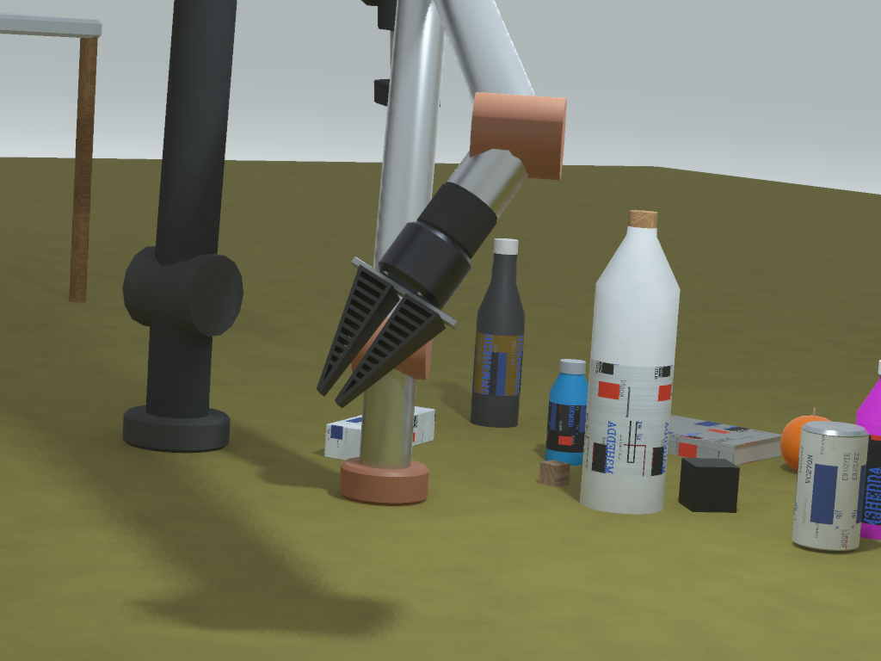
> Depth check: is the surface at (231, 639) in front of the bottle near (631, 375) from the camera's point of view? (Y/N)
Y
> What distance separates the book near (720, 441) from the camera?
2.75 m
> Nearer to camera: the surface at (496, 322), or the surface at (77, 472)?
the surface at (77, 472)
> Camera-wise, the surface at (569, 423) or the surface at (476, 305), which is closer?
the surface at (569, 423)
